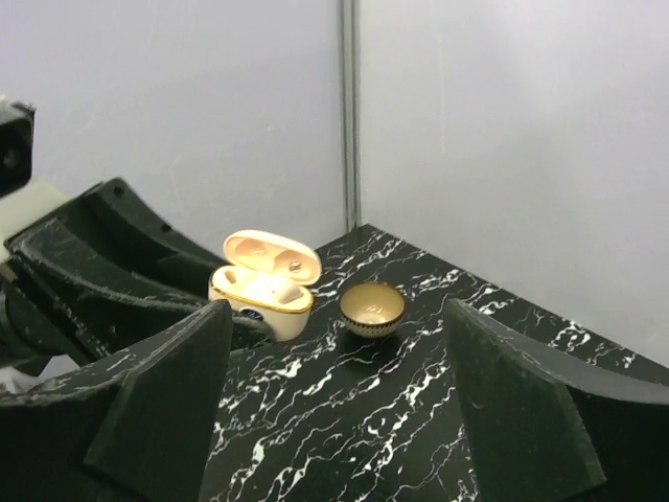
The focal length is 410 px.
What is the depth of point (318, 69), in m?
0.787
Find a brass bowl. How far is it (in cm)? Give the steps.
Position in the image: (372, 307)
Opposite edges: (341, 310), (405, 310)
Size in the image = 405 - 341 = 64 px
True size ~ 10.3 cm
Distance from the camera = focal length * true size / size in the image = 410 * 10.3 / 64 = 66.0 cm
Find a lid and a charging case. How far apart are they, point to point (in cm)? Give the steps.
Lid: at (263, 251), depth ~ 21.7 cm
Charging case: at (273, 269), depth ~ 22.2 cm
Difference across the image ~ 1.0 cm
Depth difference = 22.2 - 21.7 = 0.5 cm
Distance = sqrt(difference across the image**2 + depth difference**2) = sqrt(1.0**2 + 0.5**2) = 1.1 cm
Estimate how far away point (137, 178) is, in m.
0.645
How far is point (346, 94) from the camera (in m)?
0.841
